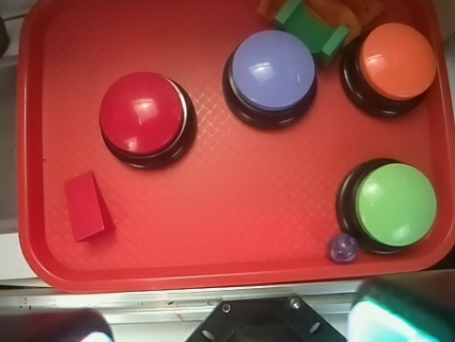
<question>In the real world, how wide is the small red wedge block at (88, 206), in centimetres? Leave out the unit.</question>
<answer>3.4</answer>
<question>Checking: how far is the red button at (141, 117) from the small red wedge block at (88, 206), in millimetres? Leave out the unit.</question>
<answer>92</answer>
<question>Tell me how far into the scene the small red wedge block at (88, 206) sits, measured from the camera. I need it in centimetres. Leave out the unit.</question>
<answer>27.3</answer>
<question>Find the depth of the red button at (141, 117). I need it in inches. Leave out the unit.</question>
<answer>10.0</answer>
